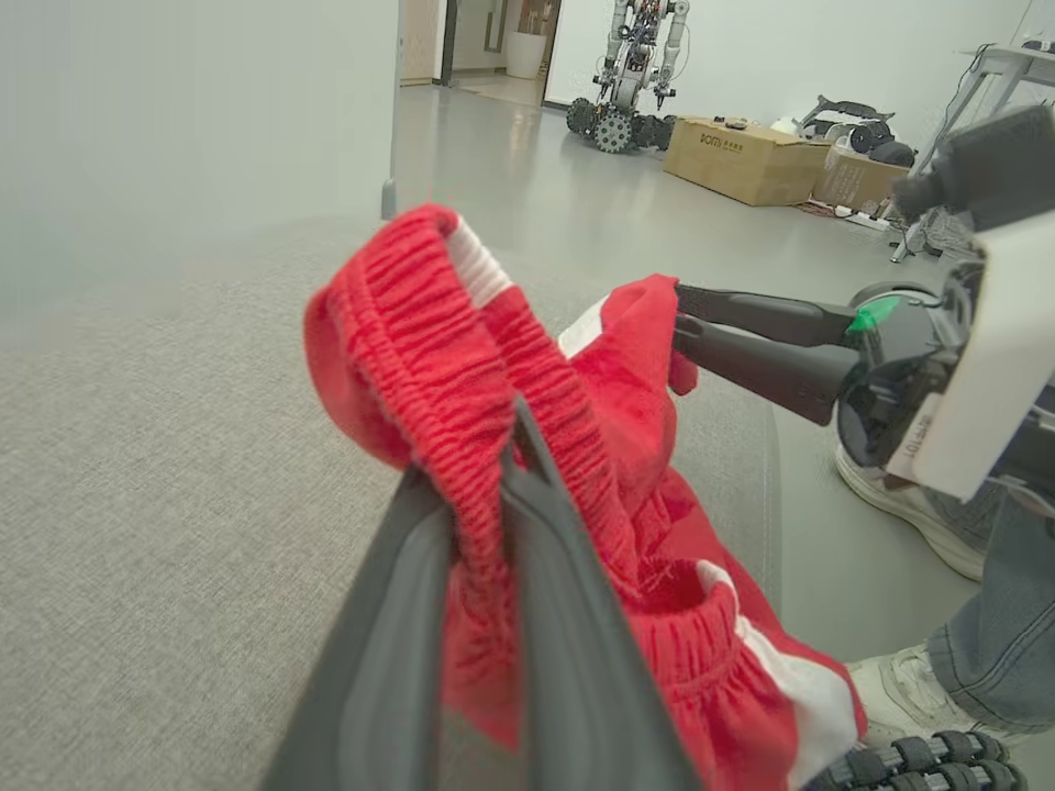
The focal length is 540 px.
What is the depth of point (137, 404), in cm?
26.3
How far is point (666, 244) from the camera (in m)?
1.772
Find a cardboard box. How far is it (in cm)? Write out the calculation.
Position in the image: (753, 163)
Edges: (670, 144), (816, 181)
Apparent size = sqrt((816 - 670)^2 + (181 - 144)^2) = 151 px
Actual size: about 64.4 cm
Distance = focal length * actual size / apparent size = 540 * 64.4 / 151 = 230.3 cm
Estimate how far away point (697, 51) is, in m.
2.918
